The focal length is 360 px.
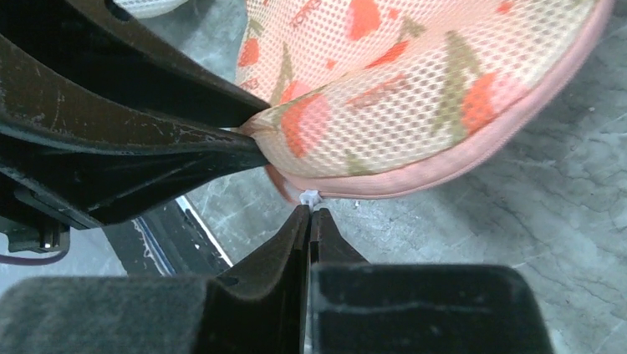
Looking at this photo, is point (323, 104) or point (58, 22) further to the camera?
point (323, 104)

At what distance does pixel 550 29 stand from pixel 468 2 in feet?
0.128

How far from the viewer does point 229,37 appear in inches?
11.26

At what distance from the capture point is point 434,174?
12.2cm

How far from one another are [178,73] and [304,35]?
0.076 m

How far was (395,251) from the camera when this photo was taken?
0.686 ft

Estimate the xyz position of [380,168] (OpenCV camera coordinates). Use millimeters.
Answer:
(24, -3, 129)

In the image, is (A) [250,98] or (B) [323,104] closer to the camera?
(B) [323,104]

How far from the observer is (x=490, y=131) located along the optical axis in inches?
4.47

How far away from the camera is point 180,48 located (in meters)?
0.322

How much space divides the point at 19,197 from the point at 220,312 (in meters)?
0.115

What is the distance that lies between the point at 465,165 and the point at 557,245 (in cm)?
8.3

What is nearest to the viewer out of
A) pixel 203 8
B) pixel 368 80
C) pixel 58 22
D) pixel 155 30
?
pixel 58 22

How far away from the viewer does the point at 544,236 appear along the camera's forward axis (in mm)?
166

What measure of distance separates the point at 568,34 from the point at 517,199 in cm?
8.8

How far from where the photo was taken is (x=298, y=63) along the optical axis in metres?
0.189

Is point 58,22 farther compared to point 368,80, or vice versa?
point 368,80

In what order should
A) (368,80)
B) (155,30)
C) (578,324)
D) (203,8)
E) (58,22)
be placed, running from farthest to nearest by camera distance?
(155,30), (203,8), (578,324), (368,80), (58,22)

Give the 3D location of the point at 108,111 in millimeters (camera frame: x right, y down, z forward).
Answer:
(-61, -19, 108)

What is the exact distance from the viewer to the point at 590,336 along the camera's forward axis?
0.157m

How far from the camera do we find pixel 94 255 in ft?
1.336

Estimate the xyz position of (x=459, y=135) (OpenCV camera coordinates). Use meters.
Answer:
(0.048, -0.014, 0.116)

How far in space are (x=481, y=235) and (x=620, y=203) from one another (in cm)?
5.9
